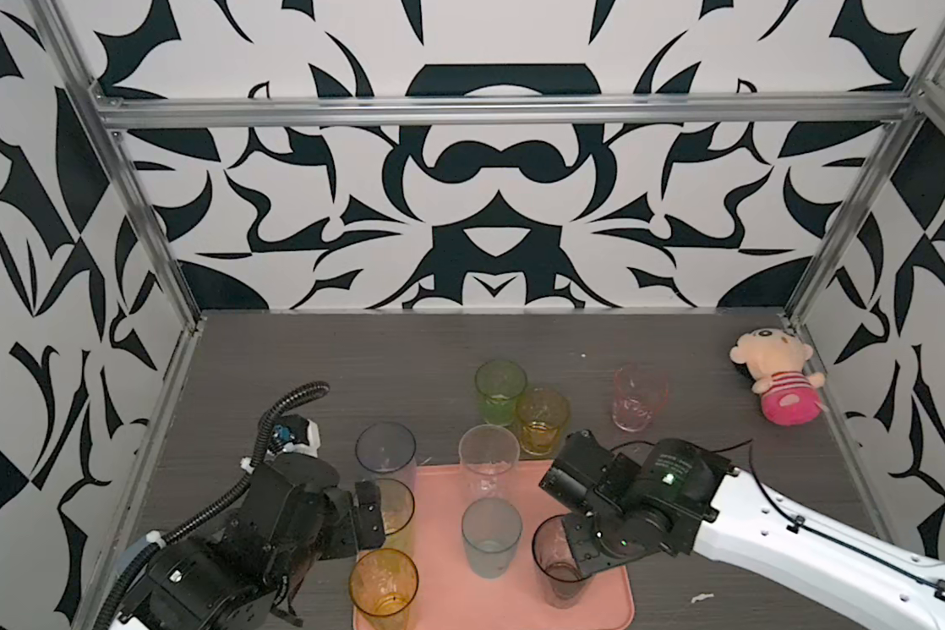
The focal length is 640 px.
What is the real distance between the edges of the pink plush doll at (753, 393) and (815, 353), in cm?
13.9
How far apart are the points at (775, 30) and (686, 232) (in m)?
0.348
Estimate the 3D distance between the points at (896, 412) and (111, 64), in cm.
129.7
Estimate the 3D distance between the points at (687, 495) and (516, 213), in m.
0.731
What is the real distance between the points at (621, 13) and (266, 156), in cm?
57.1
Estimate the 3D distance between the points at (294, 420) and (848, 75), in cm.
93.2
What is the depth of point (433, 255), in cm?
118.4
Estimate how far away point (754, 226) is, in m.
1.151
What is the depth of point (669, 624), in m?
0.865
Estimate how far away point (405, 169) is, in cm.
105.4
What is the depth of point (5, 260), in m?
0.787
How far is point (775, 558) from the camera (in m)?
0.476
